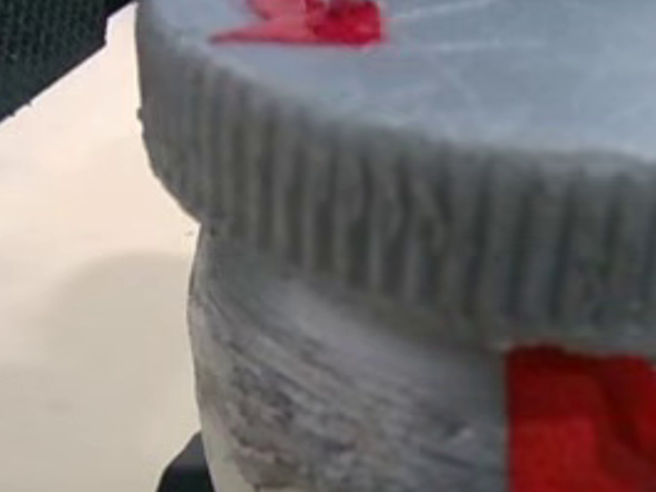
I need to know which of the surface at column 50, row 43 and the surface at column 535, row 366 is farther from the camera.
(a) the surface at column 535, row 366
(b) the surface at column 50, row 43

(b) the surface at column 50, row 43

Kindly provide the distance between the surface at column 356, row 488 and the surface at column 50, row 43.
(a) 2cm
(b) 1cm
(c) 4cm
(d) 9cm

(c) 4cm

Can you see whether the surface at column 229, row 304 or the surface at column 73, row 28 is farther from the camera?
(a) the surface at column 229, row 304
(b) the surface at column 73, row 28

(b) the surface at column 73, row 28

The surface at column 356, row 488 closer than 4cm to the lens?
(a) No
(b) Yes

(a) No

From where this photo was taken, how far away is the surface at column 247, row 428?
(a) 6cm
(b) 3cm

(a) 6cm

